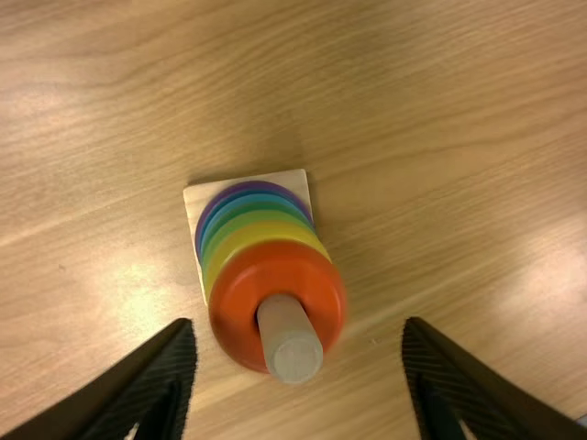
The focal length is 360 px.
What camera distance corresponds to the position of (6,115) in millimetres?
227

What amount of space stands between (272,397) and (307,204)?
0.158m

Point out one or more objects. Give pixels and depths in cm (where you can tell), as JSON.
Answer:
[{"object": "peg", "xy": [291, 353]}, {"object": "tabletop", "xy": [439, 120], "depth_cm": 28.4}]

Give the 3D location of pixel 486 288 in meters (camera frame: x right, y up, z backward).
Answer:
(0.165, -0.061, -0.310)

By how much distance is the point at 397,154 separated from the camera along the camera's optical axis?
0.280 metres

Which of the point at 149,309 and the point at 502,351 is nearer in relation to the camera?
the point at 149,309

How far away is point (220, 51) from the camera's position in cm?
24.6

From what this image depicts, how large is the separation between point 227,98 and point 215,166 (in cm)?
4.8

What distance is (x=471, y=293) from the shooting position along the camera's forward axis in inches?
12.13

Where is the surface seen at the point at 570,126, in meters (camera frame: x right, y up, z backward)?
(0.238, 0.080, -0.308)

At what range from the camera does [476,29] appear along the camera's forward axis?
28.1 centimetres

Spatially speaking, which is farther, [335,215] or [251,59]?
[335,215]

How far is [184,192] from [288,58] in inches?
4.73

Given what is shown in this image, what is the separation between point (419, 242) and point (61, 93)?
0.279 m

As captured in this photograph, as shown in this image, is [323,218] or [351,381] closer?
[323,218]

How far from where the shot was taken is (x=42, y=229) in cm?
23.8

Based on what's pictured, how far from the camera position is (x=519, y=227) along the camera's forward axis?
31.0 cm

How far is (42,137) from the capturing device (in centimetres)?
23.2
